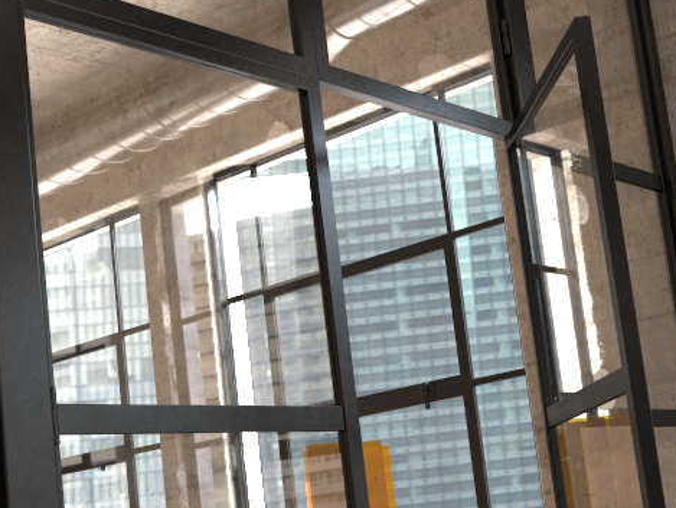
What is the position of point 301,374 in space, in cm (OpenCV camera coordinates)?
(-7, 25, 263)

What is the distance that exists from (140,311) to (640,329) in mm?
1914

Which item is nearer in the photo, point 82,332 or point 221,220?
point 82,332

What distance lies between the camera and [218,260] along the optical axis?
8.30 ft

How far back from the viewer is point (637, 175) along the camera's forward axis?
3975mm

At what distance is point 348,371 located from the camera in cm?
272

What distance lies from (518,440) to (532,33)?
75.7 inches

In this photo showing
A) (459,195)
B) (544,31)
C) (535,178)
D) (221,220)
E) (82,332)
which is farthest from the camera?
(459,195)

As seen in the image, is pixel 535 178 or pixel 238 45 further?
pixel 535 178

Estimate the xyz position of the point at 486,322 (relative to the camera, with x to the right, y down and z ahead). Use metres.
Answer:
(0.61, 0.28, 5.20)

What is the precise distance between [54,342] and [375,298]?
3479mm

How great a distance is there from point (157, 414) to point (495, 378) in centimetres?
299

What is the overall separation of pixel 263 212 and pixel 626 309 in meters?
0.77

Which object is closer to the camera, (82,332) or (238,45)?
(82,332)

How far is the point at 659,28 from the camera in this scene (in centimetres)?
424

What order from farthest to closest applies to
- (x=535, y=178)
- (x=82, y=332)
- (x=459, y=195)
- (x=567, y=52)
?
(x=459, y=195)
(x=535, y=178)
(x=567, y=52)
(x=82, y=332)

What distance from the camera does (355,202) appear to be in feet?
18.8

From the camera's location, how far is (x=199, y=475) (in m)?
2.36

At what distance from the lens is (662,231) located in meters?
4.04

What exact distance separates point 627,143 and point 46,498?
2487 mm

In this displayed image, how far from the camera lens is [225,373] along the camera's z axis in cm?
247

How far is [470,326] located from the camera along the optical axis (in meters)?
5.25

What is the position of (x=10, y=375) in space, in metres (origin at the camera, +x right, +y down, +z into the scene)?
(-0.53, 0.20, 2.07)
